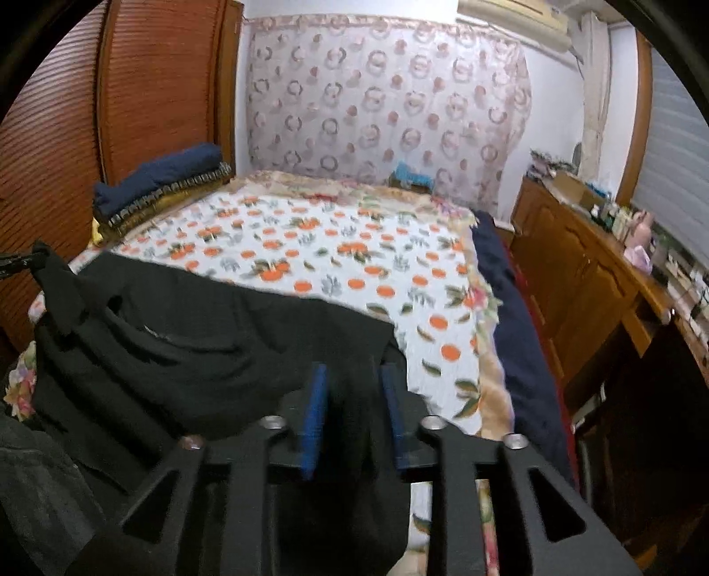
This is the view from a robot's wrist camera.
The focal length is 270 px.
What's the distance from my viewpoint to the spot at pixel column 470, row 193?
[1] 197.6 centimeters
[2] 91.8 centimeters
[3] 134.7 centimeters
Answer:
[1]
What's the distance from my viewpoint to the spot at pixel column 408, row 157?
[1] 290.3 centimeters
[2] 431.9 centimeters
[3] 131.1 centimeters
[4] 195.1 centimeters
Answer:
[4]
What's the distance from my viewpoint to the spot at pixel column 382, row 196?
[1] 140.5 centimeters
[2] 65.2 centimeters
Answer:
[1]
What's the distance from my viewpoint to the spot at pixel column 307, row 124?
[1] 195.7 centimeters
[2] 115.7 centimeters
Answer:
[1]
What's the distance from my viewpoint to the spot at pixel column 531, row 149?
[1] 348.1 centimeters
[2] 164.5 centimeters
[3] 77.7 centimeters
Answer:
[2]
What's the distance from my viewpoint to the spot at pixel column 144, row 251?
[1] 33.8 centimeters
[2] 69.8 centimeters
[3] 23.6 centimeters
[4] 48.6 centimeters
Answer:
[4]
